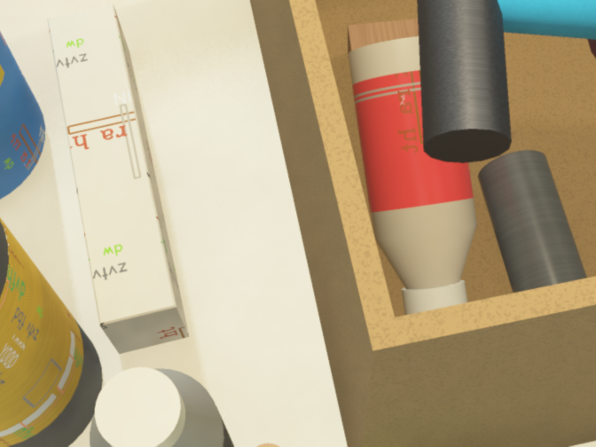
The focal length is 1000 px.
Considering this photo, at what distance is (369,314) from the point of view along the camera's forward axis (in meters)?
0.259

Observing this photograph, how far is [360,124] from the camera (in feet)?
1.524

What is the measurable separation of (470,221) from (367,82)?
0.079 metres

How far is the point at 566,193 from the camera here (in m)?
0.510

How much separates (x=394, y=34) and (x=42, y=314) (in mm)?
243

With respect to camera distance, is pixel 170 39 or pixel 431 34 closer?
pixel 431 34

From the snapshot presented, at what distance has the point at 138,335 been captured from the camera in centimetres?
47.0

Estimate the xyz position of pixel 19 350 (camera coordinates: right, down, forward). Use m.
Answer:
(-0.102, 0.047, 0.369)

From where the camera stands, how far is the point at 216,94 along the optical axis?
54.6 centimetres

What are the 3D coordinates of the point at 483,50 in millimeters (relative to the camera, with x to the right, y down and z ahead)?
(56, -52, 301)

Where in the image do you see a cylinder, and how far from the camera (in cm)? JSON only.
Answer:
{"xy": [529, 221], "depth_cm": 46.7}

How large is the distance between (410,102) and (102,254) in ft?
0.511

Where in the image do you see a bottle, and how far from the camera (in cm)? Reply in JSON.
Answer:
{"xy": [410, 181], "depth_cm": 44.8}

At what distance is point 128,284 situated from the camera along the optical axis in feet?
1.488

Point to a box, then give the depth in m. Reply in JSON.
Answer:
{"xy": [115, 183], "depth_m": 0.475}

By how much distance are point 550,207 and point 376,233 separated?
0.276ft

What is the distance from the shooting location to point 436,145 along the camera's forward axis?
304mm

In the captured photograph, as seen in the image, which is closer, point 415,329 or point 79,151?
point 415,329

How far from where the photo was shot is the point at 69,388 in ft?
1.417
